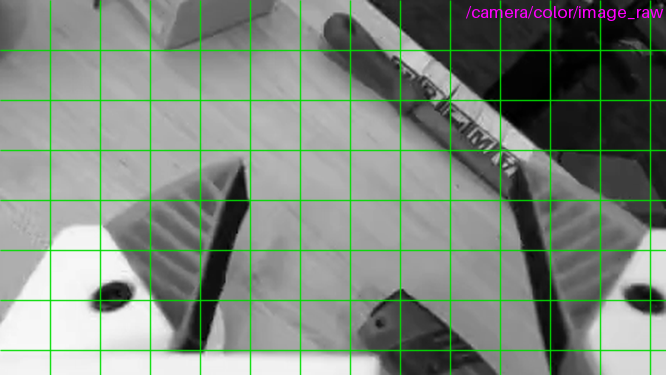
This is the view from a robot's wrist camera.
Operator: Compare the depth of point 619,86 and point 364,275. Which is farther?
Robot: point 619,86
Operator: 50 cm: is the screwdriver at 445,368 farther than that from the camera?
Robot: nope
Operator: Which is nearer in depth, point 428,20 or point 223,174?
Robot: point 223,174
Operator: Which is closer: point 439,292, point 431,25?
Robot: point 439,292
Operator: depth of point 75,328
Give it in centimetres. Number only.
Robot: 11.4
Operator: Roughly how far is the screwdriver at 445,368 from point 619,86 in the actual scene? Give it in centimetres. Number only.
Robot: 272.8
